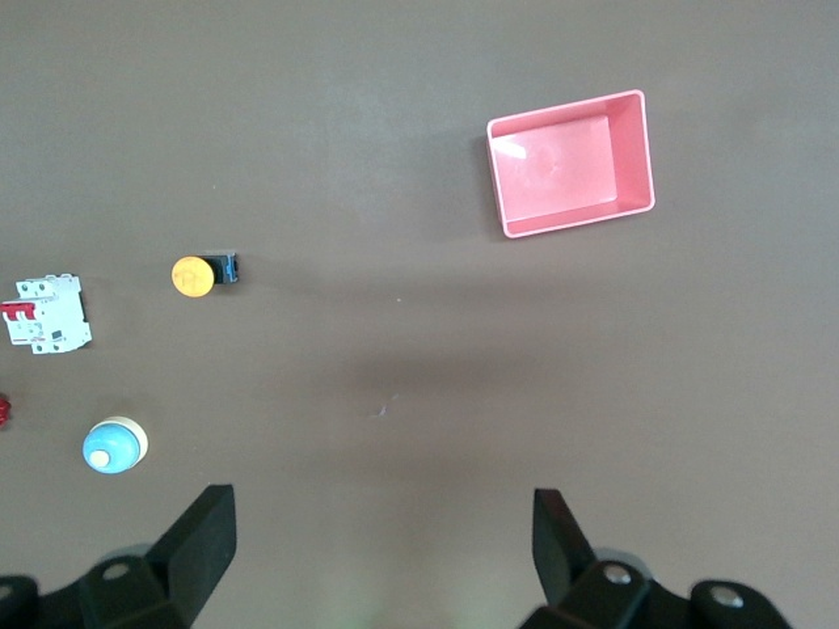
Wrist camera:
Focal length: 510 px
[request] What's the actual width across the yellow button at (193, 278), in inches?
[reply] About 1.6 in.
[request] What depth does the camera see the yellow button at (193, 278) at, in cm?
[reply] About 47.9 cm.
